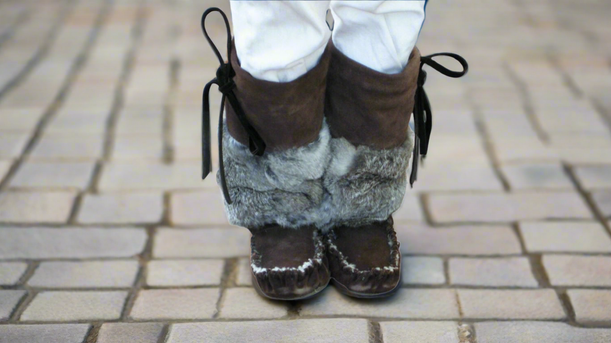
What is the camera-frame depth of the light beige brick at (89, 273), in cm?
334.0
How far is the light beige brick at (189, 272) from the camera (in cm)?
335.0
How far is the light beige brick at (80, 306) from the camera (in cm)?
327.0
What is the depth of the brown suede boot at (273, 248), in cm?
326.2
